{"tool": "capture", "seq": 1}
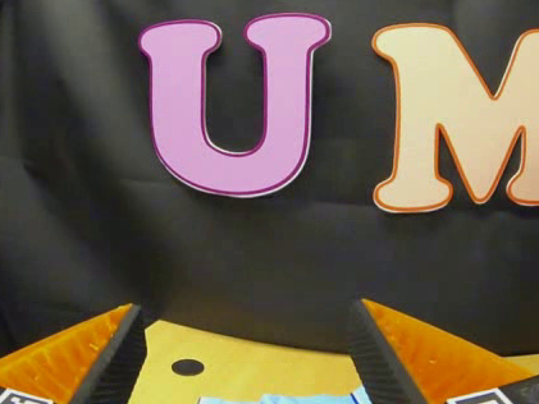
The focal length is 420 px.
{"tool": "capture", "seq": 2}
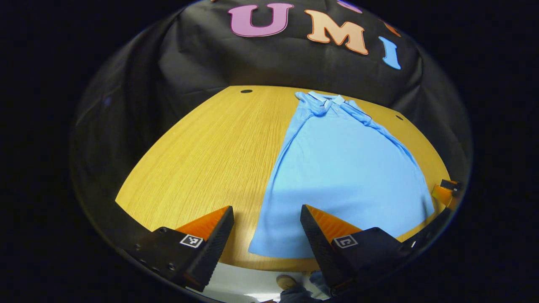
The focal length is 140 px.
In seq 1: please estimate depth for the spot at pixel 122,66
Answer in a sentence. The depth of the spot at pixel 122,66 is 61.9 cm.
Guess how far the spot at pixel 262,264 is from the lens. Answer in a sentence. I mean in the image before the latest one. Relative to the camera, the spot at pixel 262,264 sits at a depth of 64.8 cm.
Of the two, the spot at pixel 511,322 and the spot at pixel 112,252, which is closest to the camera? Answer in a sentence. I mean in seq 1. From the camera's viewpoint, the closer of the spot at pixel 511,322 and the spot at pixel 112,252 is the spot at pixel 511,322.
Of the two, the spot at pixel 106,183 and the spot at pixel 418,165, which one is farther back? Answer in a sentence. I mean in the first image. Looking at the spot at pixel 106,183 and the spot at pixel 418,165, the one further back is the spot at pixel 106,183.
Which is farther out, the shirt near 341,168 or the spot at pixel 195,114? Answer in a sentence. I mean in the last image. Of the pair the shirt near 341,168 and the spot at pixel 195,114, the one farther out is the spot at pixel 195,114.
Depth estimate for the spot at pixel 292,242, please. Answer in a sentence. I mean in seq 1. The spot at pixel 292,242 lies at roughly 62.1 cm from the camera.
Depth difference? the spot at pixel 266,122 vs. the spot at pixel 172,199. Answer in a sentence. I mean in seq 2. Seen from the camera, the spot at pixel 266,122 lies further off than the spot at pixel 172,199 by about 16.6 cm.
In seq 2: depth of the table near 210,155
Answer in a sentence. As far as I can tell, the table near 210,155 is 22.7 cm from the camera.
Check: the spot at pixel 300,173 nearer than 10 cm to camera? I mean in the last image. no
